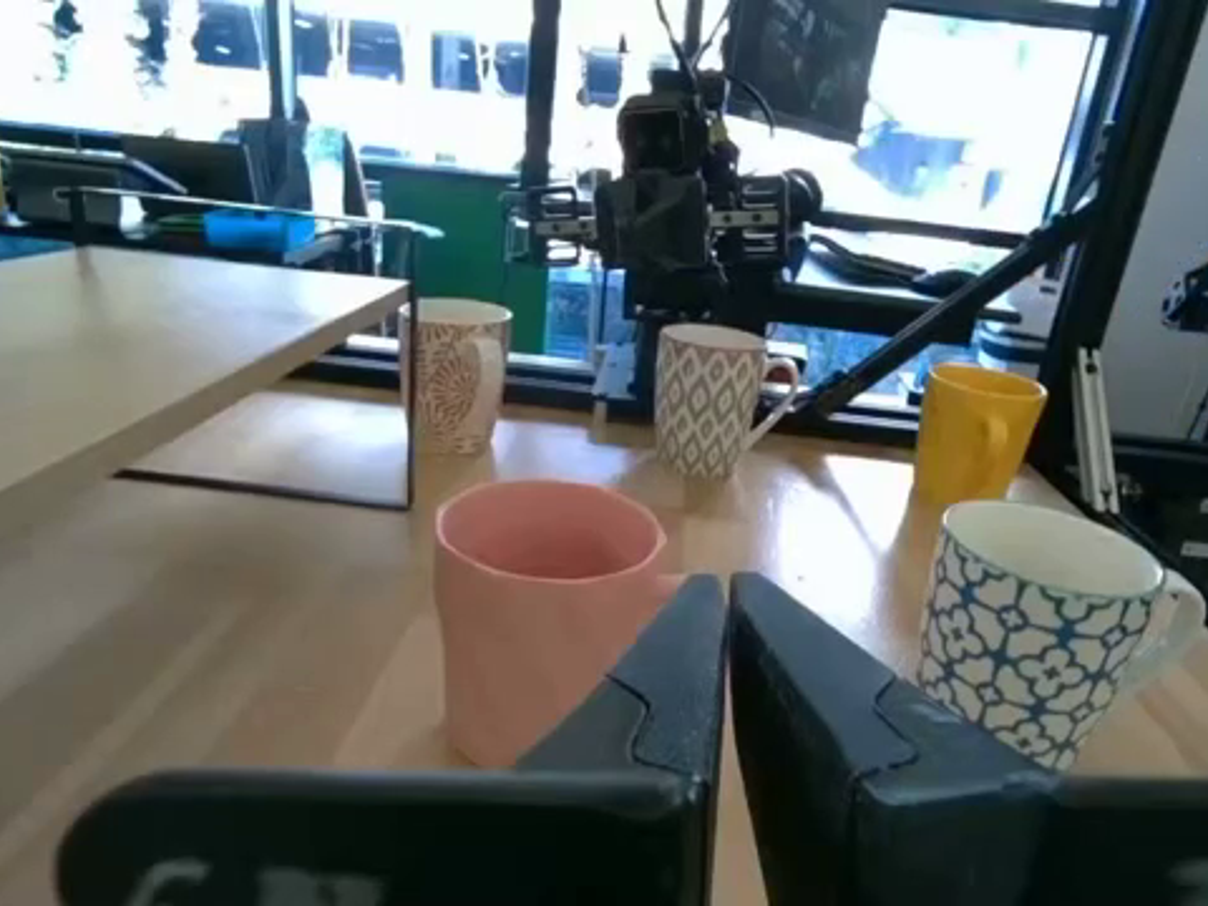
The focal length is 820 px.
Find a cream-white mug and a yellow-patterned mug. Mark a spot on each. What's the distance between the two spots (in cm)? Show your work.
Cream-white mug: pixel (466, 325), depth ≈ 58.4 cm
Yellow-patterned mug: pixel (985, 403), depth ≈ 59.4 cm
Gap in the image plane ≈ 38.1 cm
Depth gap = 59.4 - 58.4 = 1.0 cm
Straight-line distance = √(gap in the image plane² + depth gap²) = √(38.1² + 1.0²) = 38.1 cm
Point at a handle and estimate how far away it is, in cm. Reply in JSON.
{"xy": [1166, 645], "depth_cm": 30.4}
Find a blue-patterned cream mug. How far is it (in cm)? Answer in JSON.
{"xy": [1058, 615], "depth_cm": 30.5}
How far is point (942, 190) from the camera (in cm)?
305.0
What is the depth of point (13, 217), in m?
1.65
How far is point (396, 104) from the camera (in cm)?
277.3
